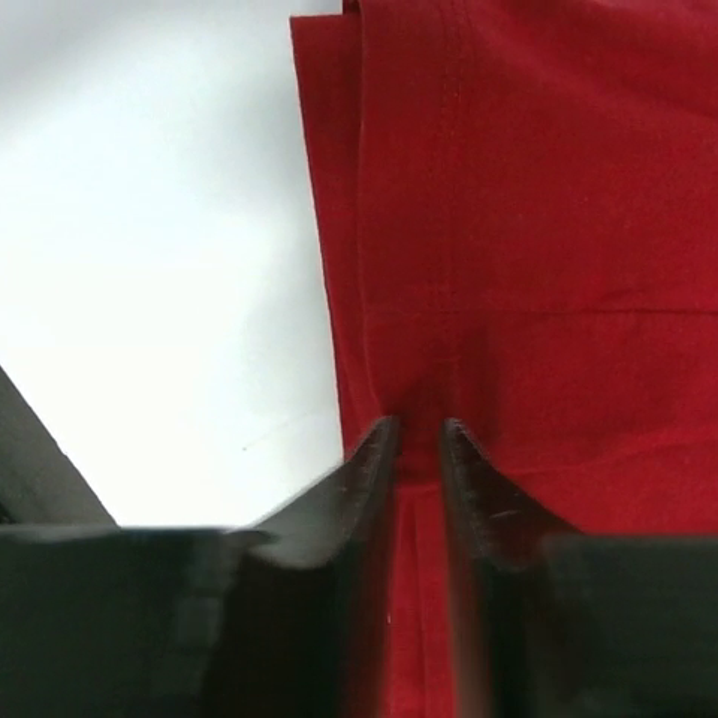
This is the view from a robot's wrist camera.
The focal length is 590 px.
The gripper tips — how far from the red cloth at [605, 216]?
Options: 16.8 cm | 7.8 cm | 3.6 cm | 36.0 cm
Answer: 7.8 cm
